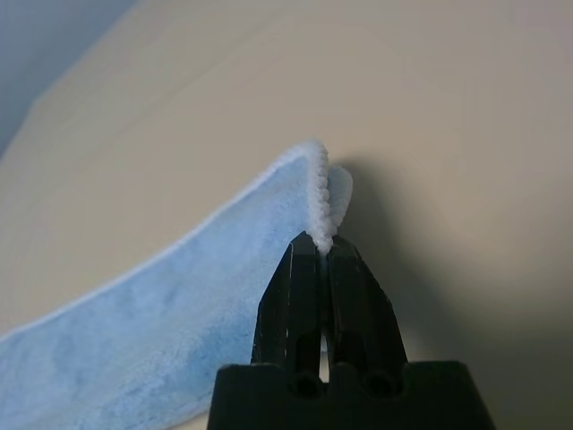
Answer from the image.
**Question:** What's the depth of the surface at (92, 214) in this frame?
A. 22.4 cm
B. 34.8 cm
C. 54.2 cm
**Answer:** B

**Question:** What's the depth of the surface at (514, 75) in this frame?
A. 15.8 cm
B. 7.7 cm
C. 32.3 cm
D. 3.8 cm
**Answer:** A

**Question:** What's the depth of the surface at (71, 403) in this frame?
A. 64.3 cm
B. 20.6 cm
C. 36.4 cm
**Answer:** B

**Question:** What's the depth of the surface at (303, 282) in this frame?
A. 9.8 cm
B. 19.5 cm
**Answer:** A

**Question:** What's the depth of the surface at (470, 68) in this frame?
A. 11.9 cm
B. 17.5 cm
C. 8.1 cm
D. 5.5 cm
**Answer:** B

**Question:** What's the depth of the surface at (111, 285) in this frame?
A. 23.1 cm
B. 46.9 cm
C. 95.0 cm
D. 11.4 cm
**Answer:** A

